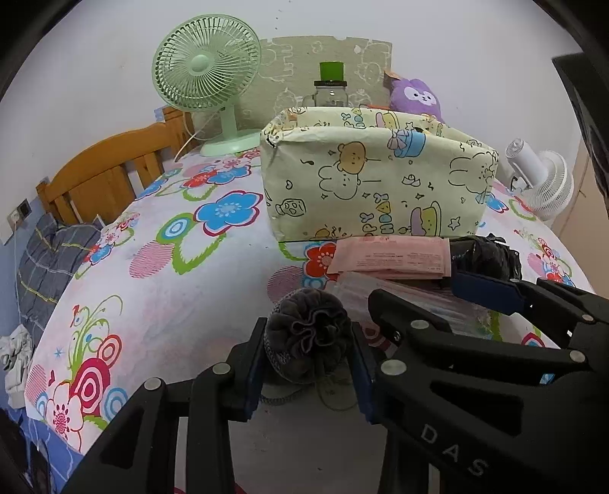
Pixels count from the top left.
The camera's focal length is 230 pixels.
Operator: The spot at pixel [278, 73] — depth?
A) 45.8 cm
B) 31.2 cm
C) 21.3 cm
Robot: A)
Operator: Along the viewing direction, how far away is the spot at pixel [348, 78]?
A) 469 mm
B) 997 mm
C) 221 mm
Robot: A)
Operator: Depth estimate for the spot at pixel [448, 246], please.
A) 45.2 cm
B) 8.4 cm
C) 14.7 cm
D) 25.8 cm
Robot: C)
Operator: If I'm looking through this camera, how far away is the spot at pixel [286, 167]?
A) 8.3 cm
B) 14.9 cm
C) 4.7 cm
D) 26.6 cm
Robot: B)
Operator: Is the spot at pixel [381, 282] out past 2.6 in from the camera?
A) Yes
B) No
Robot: A)
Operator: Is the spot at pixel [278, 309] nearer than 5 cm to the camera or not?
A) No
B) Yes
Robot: A)
